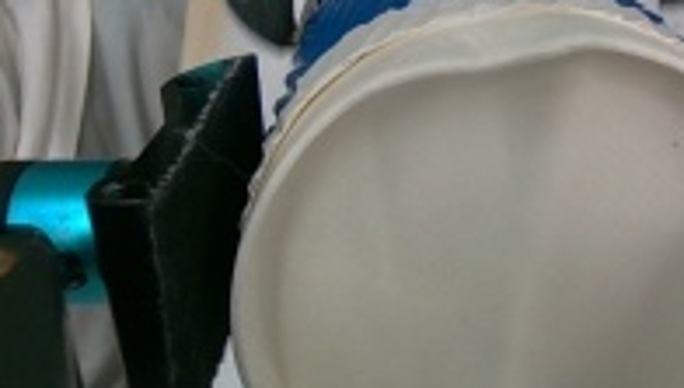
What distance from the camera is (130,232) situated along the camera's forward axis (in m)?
0.08

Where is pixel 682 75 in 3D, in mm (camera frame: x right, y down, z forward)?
(31, -11, 65)

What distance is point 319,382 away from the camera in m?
0.09

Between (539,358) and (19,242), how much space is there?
53mm

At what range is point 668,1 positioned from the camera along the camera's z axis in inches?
5.32

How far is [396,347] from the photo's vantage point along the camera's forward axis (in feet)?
0.27

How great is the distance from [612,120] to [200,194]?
1.78 inches

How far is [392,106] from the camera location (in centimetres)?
6.9

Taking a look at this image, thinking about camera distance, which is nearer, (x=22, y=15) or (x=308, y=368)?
(x=308, y=368)

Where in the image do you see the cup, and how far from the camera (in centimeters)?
[532, 323], 7.8 centimeters

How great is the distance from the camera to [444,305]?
0.255ft

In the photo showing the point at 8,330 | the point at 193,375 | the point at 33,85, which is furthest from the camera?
the point at 33,85

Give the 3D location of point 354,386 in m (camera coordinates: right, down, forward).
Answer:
(0.002, 0.021, 0.084)

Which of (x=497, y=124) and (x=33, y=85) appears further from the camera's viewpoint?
(x=33, y=85)

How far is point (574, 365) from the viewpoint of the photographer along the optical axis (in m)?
0.08

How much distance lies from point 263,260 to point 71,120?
29.0cm

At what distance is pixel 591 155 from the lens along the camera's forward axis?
0.07 m

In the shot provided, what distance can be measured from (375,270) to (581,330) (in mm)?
23
